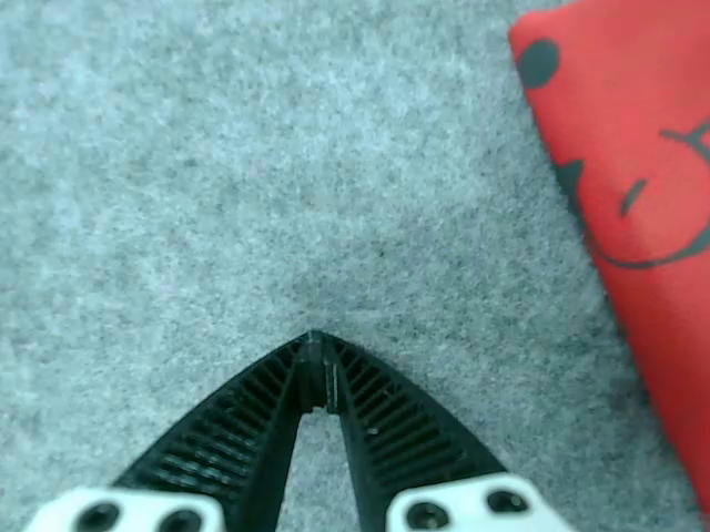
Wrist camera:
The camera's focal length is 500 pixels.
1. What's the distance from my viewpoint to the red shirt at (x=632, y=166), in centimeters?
The red shirt at (x=632, y=166) sits about 10.0 centimeters away.
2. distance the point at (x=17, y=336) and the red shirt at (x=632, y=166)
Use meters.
About 0.143 meters.
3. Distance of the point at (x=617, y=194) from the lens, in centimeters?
About 10.2 centimeters from the camera.
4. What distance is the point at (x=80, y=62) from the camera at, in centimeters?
Around 11.3 centimeters.
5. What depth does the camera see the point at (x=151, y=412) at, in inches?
Approximately 4.9 inches.
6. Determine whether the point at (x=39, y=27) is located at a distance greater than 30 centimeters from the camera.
No
